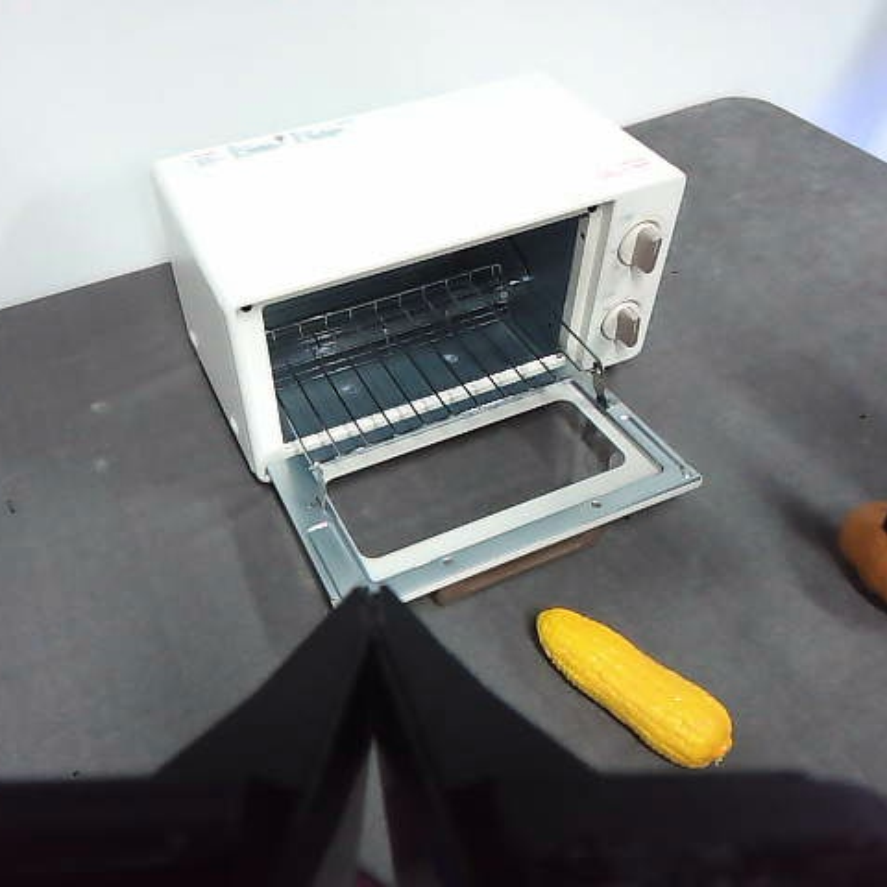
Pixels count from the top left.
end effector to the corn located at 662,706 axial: 31.7 cm.
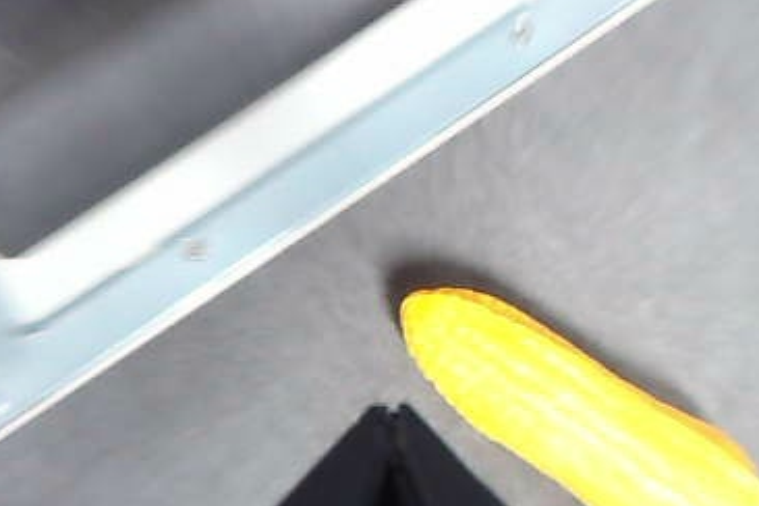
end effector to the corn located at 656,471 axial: 15.1 cm.
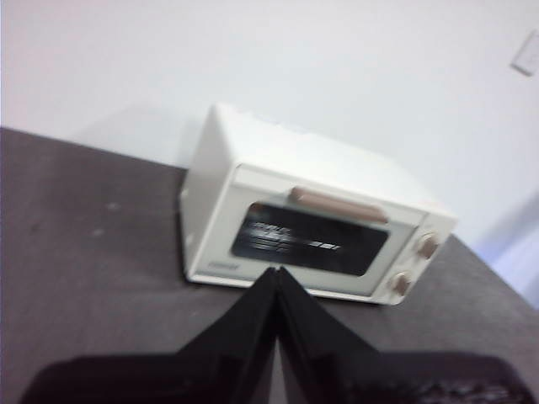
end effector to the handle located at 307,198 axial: 30.9 cm.
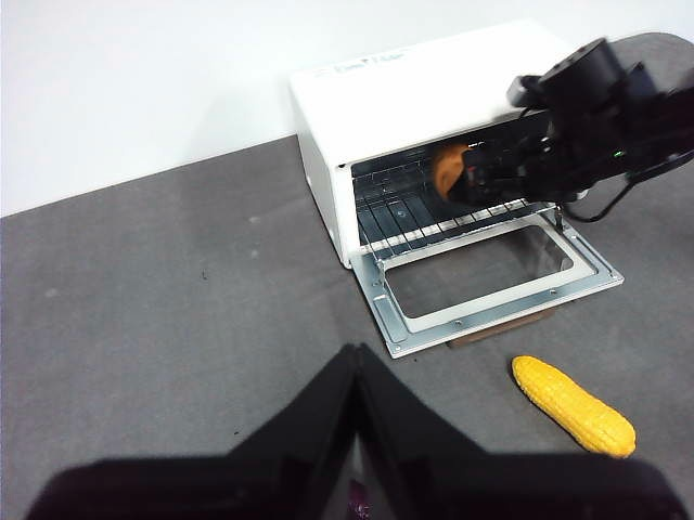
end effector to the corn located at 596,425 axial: 28.5 cm.
